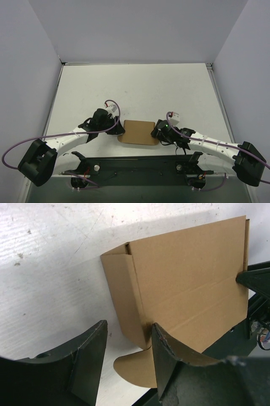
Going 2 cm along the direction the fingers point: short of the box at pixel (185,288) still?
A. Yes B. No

A

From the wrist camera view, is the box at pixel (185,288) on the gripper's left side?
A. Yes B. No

B

